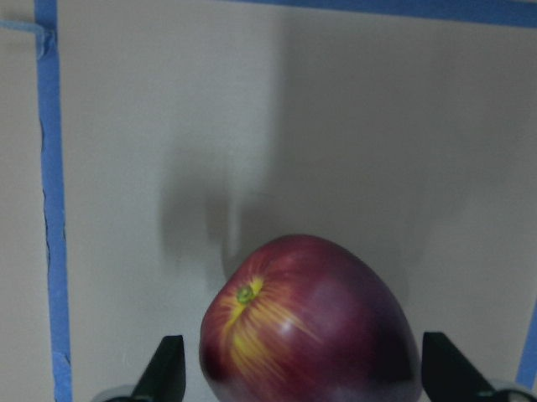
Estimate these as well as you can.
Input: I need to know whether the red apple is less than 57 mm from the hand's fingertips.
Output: Yes
